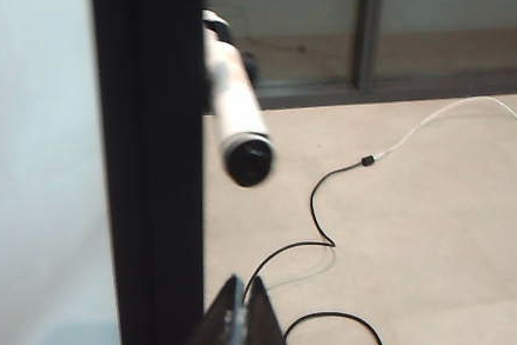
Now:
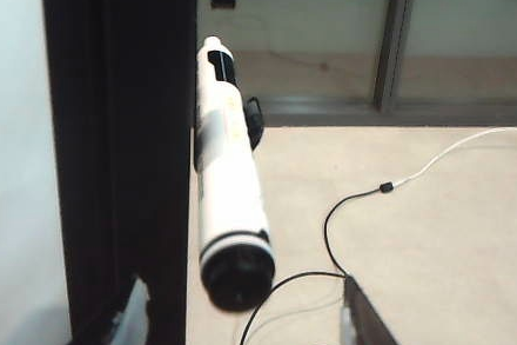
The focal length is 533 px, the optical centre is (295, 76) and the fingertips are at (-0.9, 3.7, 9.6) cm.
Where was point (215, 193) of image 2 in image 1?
[228, 110]
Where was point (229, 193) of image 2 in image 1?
[238, 110]
